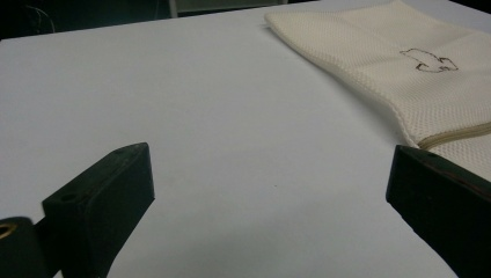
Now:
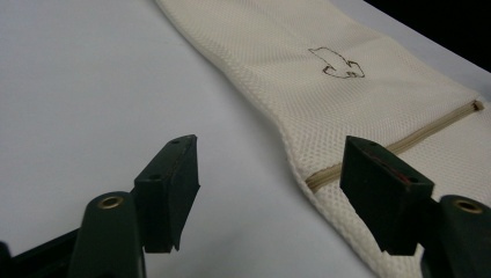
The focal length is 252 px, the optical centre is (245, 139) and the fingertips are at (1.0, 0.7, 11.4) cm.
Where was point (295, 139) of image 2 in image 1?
[406, 115]
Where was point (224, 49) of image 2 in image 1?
[334, 57]
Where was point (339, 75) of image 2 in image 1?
[433, 70]
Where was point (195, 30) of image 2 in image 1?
[307, 47]
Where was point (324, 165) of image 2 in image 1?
[433, 132]
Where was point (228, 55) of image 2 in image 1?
[339, 61]
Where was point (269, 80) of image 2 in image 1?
[375, 77]
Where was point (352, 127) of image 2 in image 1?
[454, 107]
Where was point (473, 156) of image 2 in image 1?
out of view
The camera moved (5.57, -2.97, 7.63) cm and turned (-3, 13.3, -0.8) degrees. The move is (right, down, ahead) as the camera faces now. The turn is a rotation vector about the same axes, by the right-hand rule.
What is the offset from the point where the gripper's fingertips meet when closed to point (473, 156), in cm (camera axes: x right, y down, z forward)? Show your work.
Same point in image 1: out of view, so can't triangulate
Depth by eye ≈ 24.5 cm
Right of the camera = (x − centre x) × depth / focal length = (473 − 245) × 24.5 / 252 = 22.2 cm
Down from the camera = (y − centre y) × depth / focal length = (156 − 139) × 24.5 / 252 = 1.7 cm
Offset = (right, down, depth) − fingertips = (22.2, 1.7, 24.5) − (1.0, 0.7, 11.4) = (21.2, 1.0, 13.1) cm
If I closed now, would that point be between the fingertips? no
